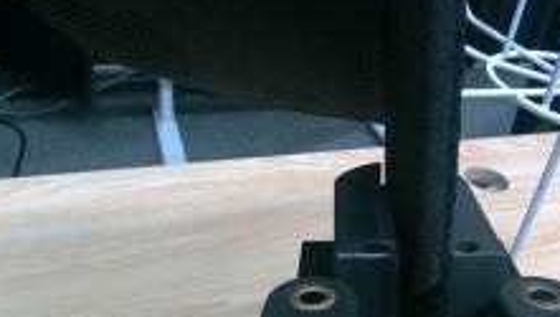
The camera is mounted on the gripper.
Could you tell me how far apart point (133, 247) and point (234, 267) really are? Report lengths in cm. 8.1 cm
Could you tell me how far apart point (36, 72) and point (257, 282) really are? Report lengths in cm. 157.6 cm
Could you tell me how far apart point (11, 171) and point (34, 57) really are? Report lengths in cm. 38.2 cm
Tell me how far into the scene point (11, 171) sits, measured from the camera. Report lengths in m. 1.584 m
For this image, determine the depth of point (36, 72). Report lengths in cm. 177.9 cm
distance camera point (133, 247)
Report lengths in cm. 44.3 cm
